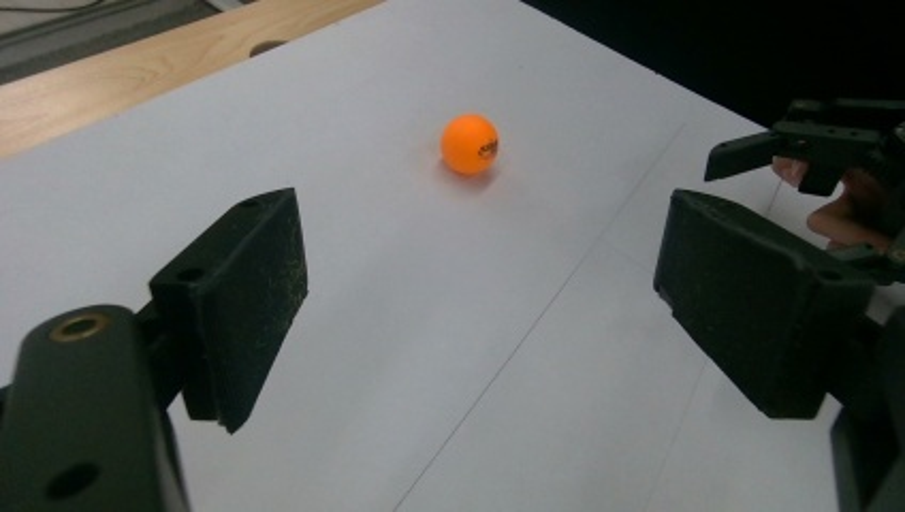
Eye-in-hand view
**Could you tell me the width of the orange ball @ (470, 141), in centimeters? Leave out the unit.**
3.7

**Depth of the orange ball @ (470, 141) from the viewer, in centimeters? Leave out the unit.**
30.2

